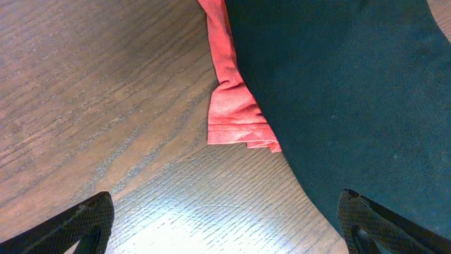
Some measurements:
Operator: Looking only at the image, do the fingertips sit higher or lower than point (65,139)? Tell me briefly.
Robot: The fingertips are lower in the image.
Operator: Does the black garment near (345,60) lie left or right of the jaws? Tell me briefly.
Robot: Right.
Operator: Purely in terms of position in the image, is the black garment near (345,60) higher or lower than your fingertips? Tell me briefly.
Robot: In the image, the black garment near (345,60) appears higher than the fingertips.
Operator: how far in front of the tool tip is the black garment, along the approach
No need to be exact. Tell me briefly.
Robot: Roughly 18 cm ahead of the tips.
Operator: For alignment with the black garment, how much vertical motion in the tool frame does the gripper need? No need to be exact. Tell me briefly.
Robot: Nudge it 3 cm up.
